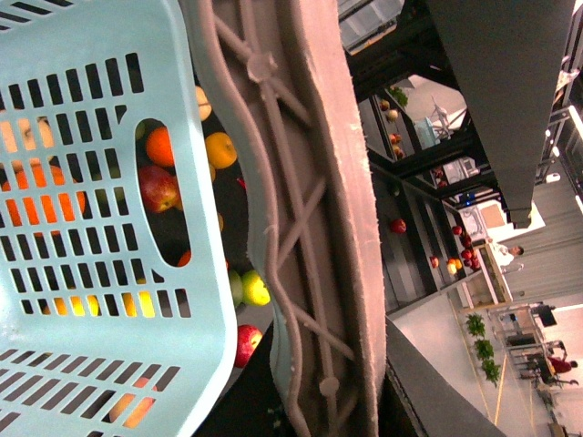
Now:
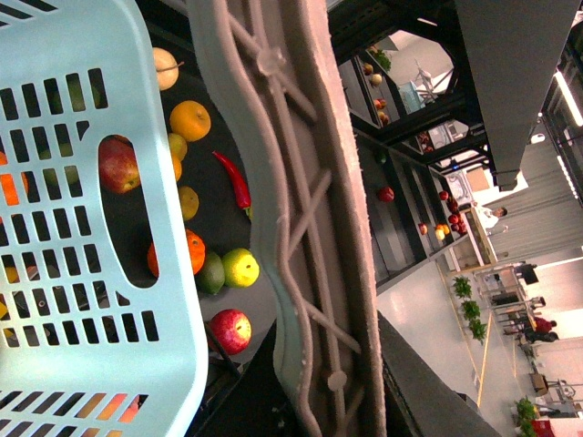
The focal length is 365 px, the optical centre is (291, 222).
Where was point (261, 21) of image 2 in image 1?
moved
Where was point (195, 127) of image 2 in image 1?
[223, 156]
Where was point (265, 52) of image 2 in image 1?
moved
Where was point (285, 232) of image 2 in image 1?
moved
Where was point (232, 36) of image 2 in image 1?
moved
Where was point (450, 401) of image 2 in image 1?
on the gripper
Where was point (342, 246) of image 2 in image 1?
moved
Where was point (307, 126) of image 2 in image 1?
moved
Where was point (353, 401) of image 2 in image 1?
on the gripper
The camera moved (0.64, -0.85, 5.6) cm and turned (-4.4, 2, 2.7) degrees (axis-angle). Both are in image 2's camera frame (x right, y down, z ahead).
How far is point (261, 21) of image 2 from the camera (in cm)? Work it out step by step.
Same point in image 1: it moved, so can't triangulate
Estimated depth ≈ 6.3 cm
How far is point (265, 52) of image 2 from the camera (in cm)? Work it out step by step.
Same point in image 1: it moved, so can't triangulate
Estimated depth ≈ 6.2 cm
